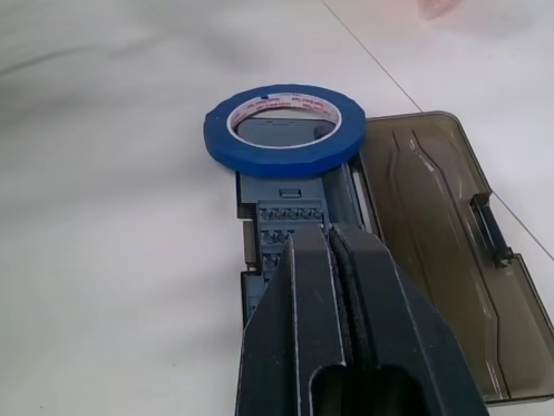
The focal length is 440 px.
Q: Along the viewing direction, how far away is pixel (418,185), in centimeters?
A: 25.9cm
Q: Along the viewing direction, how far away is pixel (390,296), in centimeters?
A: 6.7cm
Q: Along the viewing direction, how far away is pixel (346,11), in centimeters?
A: 42.5cm
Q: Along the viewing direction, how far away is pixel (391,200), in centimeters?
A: 25.0cm
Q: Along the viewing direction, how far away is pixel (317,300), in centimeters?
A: 6.6cm
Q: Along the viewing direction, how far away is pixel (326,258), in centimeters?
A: 7.6cm
